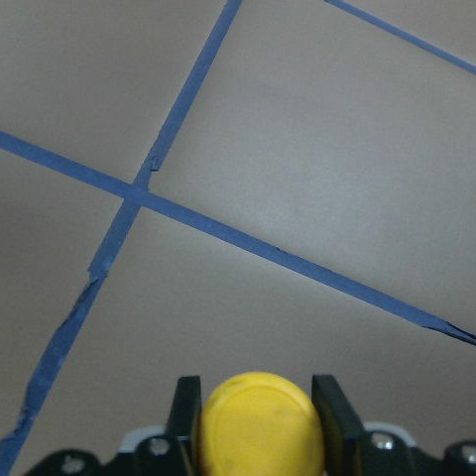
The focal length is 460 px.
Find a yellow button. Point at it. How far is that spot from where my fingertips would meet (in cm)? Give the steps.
Where the fingertips would meet: pixel (255, 404), depth ~ 16.0 cm
Yellow button: pixel (260, 430), depth ~ 13.6 cm
Forward = object depth - fingertip depth = 13.6 - 16.0 = -2.4 cm
Right of the fingertips ~ 0.0 cm
Down from the fingertips ~ -0.1 cm
Straight-line distance = sqrt(forward**2 + right**2 + down**2) = sqrt((-2.4)**2 + 0.0**2 + (-0.1)**2) = 2.4 cm
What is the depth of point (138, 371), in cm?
22.5
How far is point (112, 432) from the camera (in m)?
0.211
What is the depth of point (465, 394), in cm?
26.6
